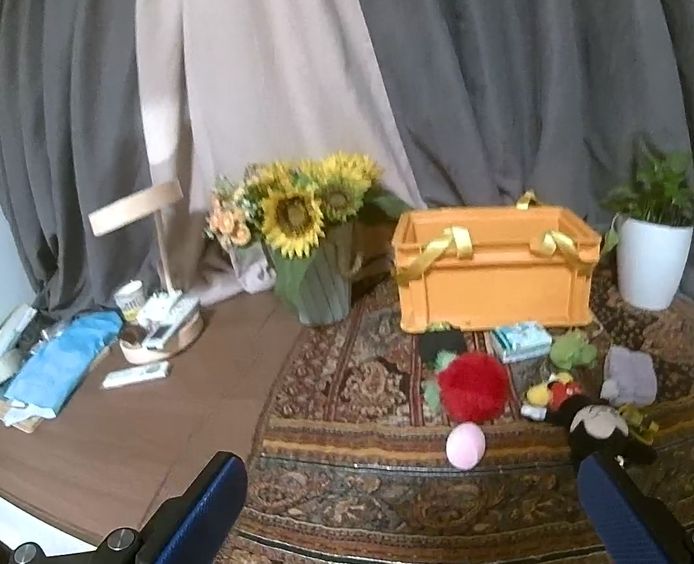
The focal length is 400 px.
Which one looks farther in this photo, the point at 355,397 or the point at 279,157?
the point at 279,157

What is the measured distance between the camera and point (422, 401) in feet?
1.468

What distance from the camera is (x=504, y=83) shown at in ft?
1.952

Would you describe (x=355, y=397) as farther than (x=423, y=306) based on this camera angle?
No

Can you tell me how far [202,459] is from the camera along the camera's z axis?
0.420 metres

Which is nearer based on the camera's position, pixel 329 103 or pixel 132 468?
pixel 132 468

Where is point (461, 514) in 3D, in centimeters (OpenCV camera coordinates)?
(9.5, 20.1, 29.5)

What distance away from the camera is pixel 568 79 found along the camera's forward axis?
0.525 m

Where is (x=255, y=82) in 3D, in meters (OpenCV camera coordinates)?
(-0.179, -0.368, 0.663)

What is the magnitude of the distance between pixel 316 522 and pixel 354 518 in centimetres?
3.6

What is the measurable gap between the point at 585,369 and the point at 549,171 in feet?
1.168

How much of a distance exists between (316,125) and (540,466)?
0.654 metres

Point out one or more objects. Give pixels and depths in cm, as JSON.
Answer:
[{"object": "grey cloth", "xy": [630, 377], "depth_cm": 34.7}, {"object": "red fluffy ball", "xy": [473, 385], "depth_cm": 37.6}, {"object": "patterned rug", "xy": [483, 511], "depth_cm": 29.3}, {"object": "white potted plant", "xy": [653, 253], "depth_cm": 49.2}, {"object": "orange crate", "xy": [493, 272], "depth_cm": 52.5}, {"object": "pink egg-shaped toy", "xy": [466, 447], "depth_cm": 33.7}]

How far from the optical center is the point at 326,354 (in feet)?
1.910

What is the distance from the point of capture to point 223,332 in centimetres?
71.8

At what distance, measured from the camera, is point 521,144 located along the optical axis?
64.5 cm

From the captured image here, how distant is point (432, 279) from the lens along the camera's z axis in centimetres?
55.0

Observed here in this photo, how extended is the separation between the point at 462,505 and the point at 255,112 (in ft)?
2.270
